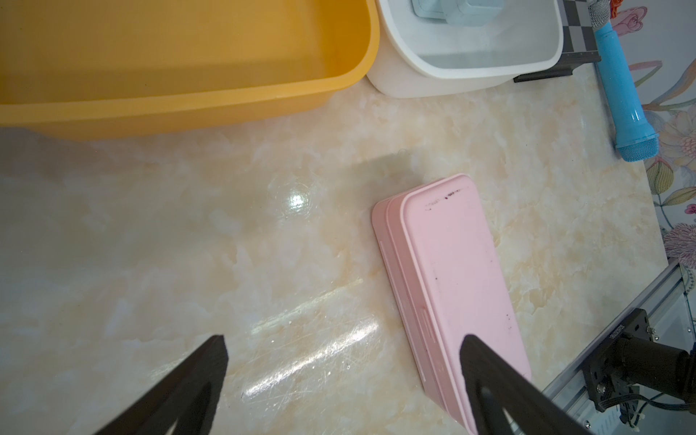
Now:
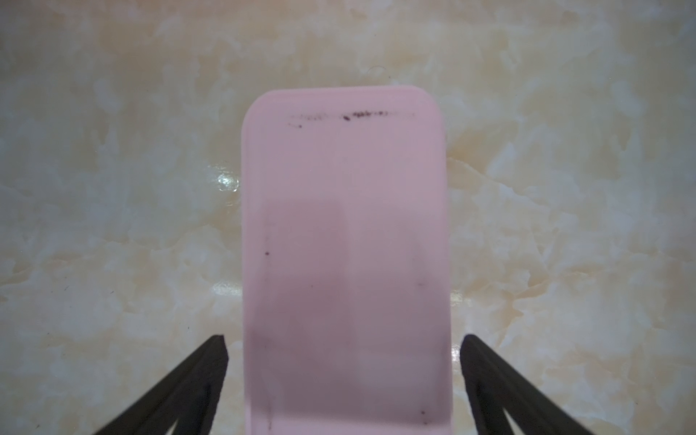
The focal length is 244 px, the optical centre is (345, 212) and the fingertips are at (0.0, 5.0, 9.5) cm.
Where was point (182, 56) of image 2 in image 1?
[280, 173]
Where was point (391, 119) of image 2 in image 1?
[461, 192]
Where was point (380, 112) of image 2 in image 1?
[457, 190]
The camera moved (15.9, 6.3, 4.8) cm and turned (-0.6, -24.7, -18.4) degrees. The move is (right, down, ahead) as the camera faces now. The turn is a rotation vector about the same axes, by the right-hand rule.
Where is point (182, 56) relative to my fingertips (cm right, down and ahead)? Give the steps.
Match in image 1: (280, 173)
Lens distortion: small
Corrected for the turn = (280, 173) rotated by (0.6, 24.7, 18.4) degrees = (401, 169)
Shift in x = 401 - 182 = 219 px
Pixels from centre = 401 - 345 = 56 px
Depth = (focal length * move right - pixels from centre * move ahead) / shift = (244 * 15.9 - 56 * 4.8) / 219 = (3879.6 - 268.8) / 219 = 3610.8 / 219 = 16.5 cm
Right of the camera: about -11.1 cm
Down from the camera: about -9.9 cm
From the fingertips = (right, down, depth) - fingertips = (-11.1, -9.9, 16.5) - (0.0, 5.0, 9.5) = (-11.1, -14.9, 7.0) cm
Between the fingers? no
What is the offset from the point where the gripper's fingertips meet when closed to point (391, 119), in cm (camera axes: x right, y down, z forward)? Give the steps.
Match in image 1: (461, 192)
Lens distortion: small
Corrected for the turn = (461, 192) rotated by (0.6, 24.7, 18.4) degrees = (636, 255)
Shift in x = 636 - 391 = 245 px
Pixels from centre = 636 - 345 = 291 px
Depth = (focal length * move right - pixels from centre * move ahead) / shift = (244 * 15.9 - 291 * 4.8) / 245 = (3879.6 - 1396.8) / 245 = 2482.8 / 245 = 10.1 cm
Right of the camera: about 1.9 cm
Down from the camera: about -3.6 cm
From the fingertips = (right, down, depth) - fingertips = (1.9, -3.6, 10.1) - (0.0, 5.0, 9.5) = (1.9, -8.6, 0.6) cm
Between the fingers? no
